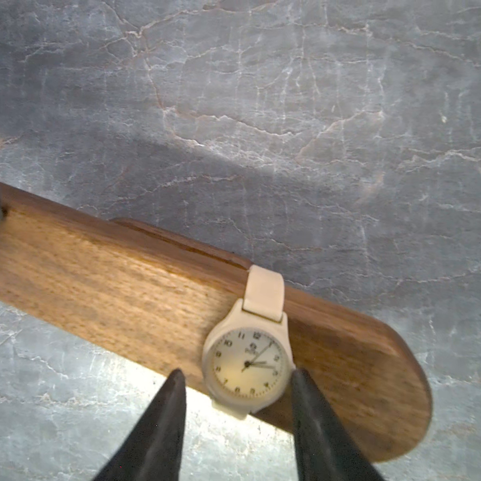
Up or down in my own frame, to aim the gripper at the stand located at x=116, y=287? Up
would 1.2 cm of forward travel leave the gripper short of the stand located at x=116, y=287 Yes
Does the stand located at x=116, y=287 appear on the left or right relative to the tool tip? Left
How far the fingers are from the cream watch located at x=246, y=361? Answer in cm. 1.4 cm
